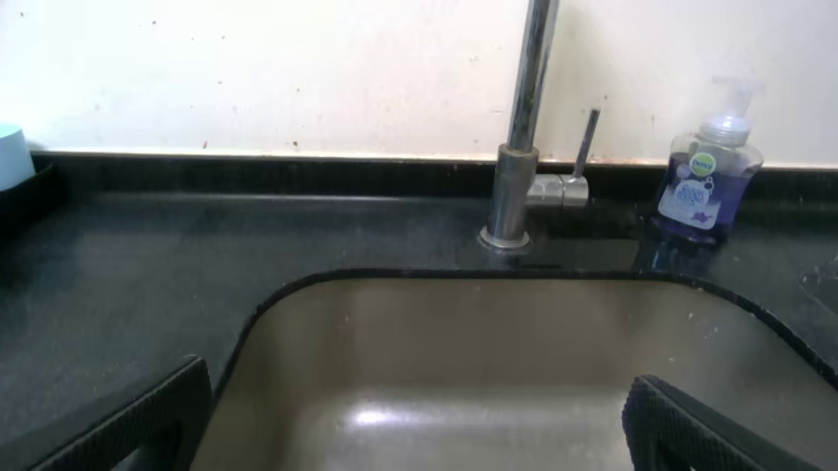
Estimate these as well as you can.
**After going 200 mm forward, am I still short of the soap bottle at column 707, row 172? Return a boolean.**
true

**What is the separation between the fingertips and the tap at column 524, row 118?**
316 mm

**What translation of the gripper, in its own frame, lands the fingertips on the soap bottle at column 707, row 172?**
274 mm to the right; 62 mm down; 330 mm forward

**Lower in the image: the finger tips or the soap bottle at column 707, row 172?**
the finger tips

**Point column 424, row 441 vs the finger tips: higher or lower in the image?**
lower

